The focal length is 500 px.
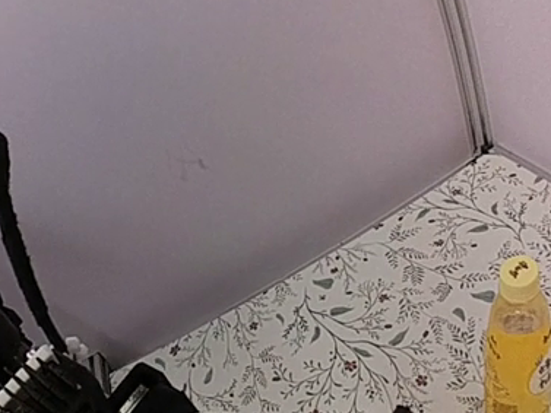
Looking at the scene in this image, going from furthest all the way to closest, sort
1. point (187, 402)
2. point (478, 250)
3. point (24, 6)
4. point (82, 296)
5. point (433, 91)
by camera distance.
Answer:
point (433, 91) > point (82, 296) > point (478, 250) > point (24, 6) > point (187, 402)

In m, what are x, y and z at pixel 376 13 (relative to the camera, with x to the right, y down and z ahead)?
(0.146, -0.270, 0.659)

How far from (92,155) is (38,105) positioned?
96 millimetres

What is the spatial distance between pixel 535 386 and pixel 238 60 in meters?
0.501

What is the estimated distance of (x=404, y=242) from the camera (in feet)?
2.289

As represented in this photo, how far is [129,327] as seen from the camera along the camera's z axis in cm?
74.1

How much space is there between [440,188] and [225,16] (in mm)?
415

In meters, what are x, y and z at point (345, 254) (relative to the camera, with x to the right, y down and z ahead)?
(0.103, 0.071, 0.726)

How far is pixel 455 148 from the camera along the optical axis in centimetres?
82.2

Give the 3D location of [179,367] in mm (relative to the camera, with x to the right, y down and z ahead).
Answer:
(-132, 227, 666)

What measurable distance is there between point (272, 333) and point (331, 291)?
9.9 cm

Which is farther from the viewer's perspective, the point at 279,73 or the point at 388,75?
the point at 388,75

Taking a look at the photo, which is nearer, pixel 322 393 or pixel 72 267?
pixel 322 393

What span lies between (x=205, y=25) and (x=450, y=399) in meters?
0.520

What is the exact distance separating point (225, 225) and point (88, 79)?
28.8cm

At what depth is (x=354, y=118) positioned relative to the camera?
0.723m

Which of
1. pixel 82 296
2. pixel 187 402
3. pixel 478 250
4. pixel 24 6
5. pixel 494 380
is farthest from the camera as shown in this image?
pixel 82 296

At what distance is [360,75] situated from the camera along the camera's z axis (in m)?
0.694

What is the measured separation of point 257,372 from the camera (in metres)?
0.613

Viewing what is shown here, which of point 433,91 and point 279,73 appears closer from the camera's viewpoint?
point 279,73

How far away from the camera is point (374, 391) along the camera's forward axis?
53.1 centimetres

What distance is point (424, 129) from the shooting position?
77.9 cm

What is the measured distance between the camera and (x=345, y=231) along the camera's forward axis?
0.811m
